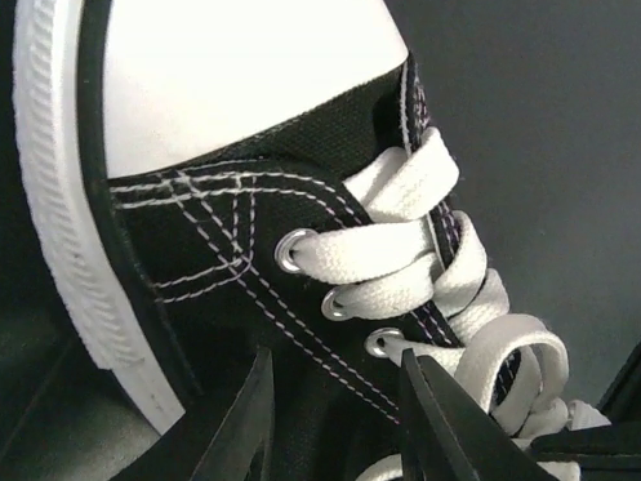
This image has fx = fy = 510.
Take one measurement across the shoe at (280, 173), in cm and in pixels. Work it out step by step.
Real span ~ 8.0 cm
Edges: (60, 289), (423, 99)
Span in pixels = sqrt((423 - 60)**2 + (289 - 99)**2) = 410 px
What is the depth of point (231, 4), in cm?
8.5
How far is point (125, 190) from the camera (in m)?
0.081
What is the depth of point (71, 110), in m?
0.079
